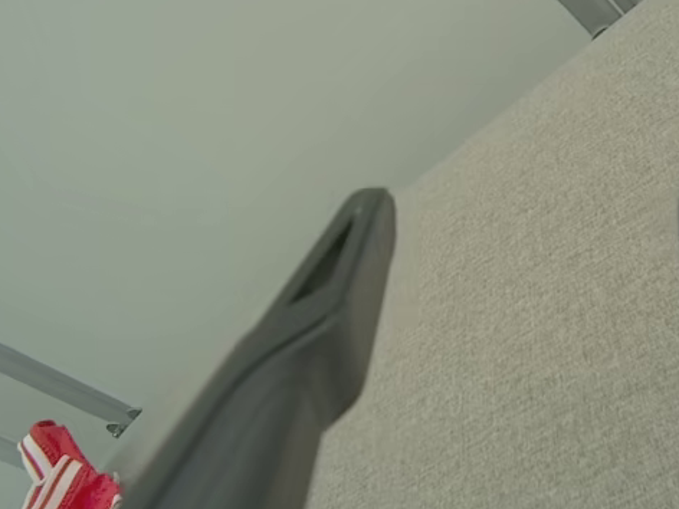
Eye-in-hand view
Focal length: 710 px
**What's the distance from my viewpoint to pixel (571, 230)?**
About 0.300 m

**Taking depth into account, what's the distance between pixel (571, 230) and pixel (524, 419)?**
About 0.085 m

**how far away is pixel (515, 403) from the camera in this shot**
About 0.273 m

